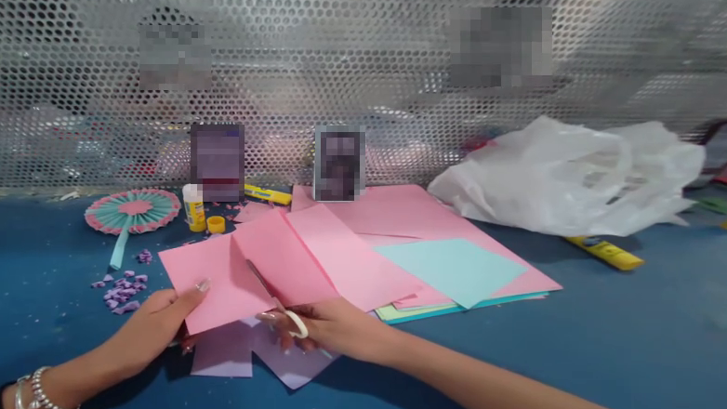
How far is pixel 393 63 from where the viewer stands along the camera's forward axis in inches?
51.94

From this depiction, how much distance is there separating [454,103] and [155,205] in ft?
3.18

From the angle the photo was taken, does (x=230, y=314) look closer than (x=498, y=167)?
Yes

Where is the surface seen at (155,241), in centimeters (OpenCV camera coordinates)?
(-27.8, 6.5, 33.3)

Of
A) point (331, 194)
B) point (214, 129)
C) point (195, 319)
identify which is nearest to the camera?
point (195, 319)

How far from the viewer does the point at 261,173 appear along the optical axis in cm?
56.0

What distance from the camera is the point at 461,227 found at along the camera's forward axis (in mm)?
525

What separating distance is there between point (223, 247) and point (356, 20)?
1.34 m

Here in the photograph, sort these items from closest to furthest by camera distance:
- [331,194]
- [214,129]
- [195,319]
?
[195,319], [214,129], [331,194]

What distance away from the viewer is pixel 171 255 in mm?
222

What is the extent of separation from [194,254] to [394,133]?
0.79 metres

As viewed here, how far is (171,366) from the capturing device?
203 mm

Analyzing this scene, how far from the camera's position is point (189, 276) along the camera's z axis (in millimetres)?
224

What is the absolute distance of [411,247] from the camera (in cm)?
43.2

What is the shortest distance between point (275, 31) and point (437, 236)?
119.8 centimetres

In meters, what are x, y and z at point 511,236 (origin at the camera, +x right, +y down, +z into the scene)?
(0.205, 0.067, 0.548)

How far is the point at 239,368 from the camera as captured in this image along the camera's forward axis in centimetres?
22.4

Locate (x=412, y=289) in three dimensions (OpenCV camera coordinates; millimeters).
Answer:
(51, 129, 366)

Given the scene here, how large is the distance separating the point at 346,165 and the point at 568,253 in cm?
34.9

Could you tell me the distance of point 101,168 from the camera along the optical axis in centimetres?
44.5

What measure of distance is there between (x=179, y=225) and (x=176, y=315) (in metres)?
0.23
